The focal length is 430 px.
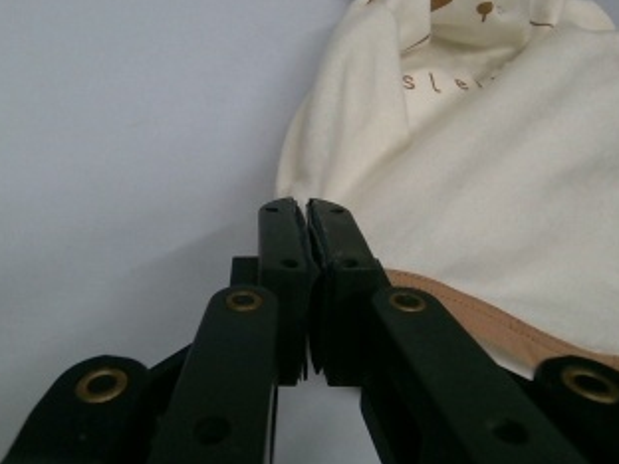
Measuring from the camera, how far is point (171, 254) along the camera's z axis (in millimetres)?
126

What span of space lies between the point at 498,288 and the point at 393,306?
3.64 inches

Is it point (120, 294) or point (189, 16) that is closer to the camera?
point (120, 294)

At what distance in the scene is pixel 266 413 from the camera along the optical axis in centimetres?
5.2

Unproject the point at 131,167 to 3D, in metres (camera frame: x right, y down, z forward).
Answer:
(-0.058, -0.021, 0.135)

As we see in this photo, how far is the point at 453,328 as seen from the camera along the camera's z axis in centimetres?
7.0

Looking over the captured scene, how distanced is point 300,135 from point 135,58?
0.070 meters

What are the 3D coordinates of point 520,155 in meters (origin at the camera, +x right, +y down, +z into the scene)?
(0.084, -0.031, 0.179)

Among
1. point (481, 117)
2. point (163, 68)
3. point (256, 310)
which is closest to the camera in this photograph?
point (256, 310)

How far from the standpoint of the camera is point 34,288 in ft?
0.354

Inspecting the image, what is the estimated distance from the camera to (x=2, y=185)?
0.117m

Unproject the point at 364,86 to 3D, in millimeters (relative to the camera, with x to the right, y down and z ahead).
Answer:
(20, -55, 163)

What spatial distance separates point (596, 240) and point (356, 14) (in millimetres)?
136

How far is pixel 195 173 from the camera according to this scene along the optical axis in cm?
14.2

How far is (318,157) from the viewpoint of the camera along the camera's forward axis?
0.142 metres

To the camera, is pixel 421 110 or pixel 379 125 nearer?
pixel 379 125

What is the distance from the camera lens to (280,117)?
16.7cm

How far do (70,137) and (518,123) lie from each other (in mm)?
170

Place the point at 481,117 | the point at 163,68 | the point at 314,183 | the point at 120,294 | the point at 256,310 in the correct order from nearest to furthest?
the point at 256,310
the point at 120,294
the point at 314,183
the point at 163,68
the point at 481,117

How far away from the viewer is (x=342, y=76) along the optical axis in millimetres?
159

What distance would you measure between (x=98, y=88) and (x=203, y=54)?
45 mm

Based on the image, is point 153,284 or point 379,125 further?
point 379,125

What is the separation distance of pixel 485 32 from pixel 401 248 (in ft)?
0.424
